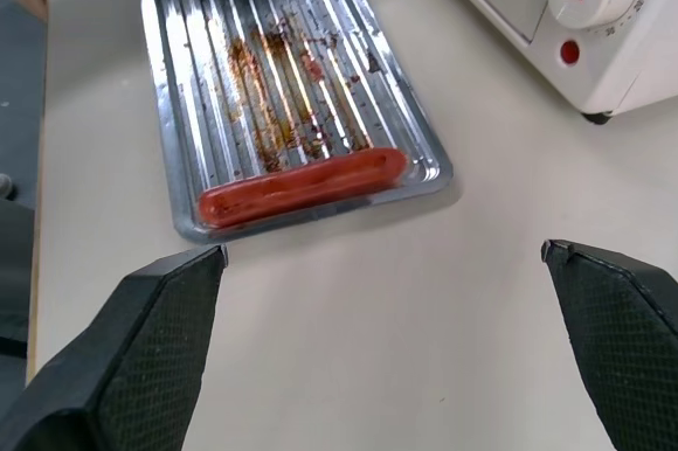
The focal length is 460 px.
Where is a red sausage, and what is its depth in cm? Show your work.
Position in the image: (367, 172)
Opposite edges: (198, 211), (405, 162)
Apparent size = sqrt((405 - 198)**2 + (211 - 162)**2) = 213 px
True size ~ 10.3 cm
Distance from the camera = focal length * true size / apparent size = 460 * 10.3 / 213 = 22.2 cm
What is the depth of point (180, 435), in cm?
7.5
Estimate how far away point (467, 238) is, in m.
0.228
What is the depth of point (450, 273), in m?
0.215
